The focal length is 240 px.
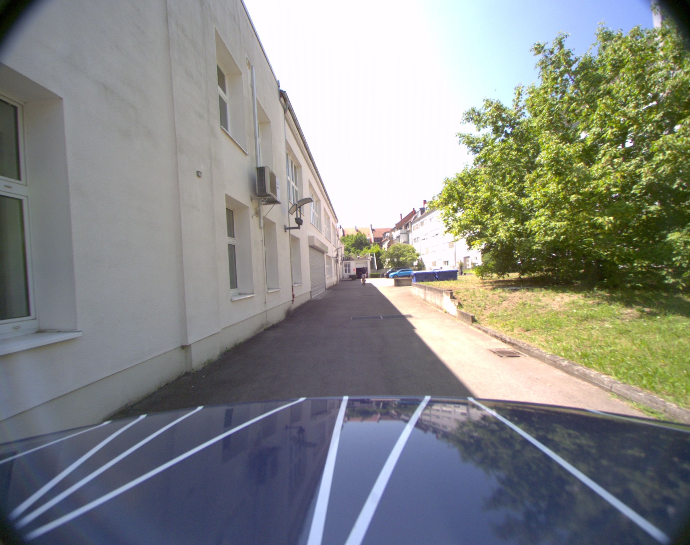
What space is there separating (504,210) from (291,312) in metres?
8.43

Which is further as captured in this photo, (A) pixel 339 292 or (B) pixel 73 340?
(A) pixel 339 292

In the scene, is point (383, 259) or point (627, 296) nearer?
point (627, 296)

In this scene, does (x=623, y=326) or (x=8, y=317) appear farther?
(x=623, y=326)

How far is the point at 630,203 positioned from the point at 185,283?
10214 mm

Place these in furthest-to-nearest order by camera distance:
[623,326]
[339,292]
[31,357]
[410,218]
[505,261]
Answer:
1. [410,218]
2. [339,292]
3. [505,261]
4. [623,326]
5. [31,357]

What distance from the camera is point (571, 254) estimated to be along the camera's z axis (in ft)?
19.8

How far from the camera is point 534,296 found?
315 inches

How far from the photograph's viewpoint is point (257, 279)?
6.61 metres

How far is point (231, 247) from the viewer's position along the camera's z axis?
6.16m

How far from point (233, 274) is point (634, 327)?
8856 millimetres

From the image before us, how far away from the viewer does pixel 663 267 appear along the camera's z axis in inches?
224

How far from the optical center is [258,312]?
21.6 ft

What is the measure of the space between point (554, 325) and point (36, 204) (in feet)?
28.5

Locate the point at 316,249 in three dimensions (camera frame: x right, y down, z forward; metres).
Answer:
(-1.88, -1.63, 15.21)

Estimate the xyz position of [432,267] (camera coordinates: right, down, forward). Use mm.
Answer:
(17644, -1650, 49865)

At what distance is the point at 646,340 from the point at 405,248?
173 ft

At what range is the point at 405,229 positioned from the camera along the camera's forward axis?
66.1m

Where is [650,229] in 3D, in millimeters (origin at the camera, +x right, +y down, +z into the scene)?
(8008, -1204, 6384)

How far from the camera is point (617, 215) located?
6251 millimetres

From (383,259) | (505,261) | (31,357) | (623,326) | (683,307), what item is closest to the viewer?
(31,357)

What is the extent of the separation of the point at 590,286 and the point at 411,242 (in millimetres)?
55417

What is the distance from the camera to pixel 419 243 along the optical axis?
56412 mm
